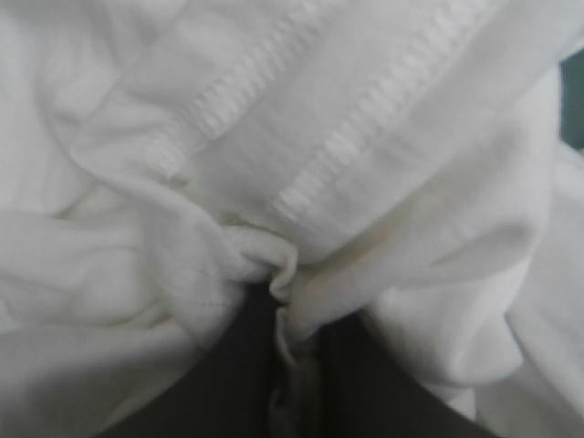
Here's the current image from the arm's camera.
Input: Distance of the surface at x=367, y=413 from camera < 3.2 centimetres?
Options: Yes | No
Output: No
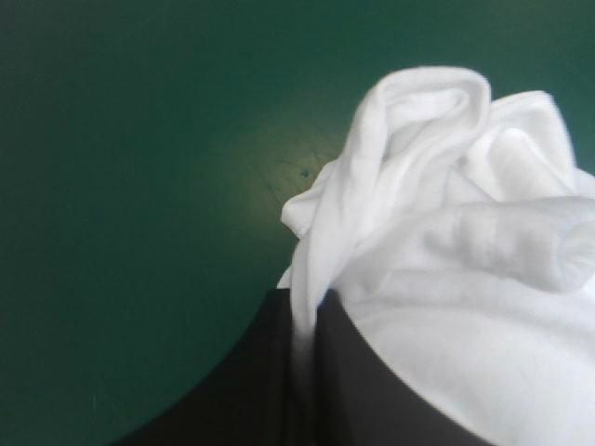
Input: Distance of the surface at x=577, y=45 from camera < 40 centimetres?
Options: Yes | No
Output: Yes
